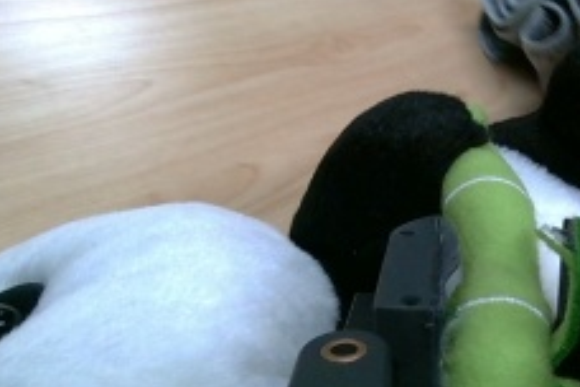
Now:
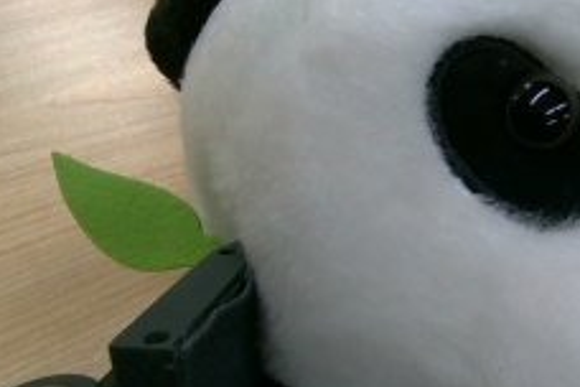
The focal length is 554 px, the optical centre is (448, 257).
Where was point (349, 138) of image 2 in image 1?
out of view
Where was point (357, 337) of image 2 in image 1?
out of view
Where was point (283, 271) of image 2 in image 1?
out of view
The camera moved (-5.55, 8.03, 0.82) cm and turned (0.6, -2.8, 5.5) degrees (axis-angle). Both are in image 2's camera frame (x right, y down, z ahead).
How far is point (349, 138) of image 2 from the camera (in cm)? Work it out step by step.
Same point in image 1: out of view, so can't triangulate
Depth ~ 7.6 cm
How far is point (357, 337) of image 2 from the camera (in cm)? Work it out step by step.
Same point in image 1: out of view, so can't triangulate
Depth ~ 7.8 cm
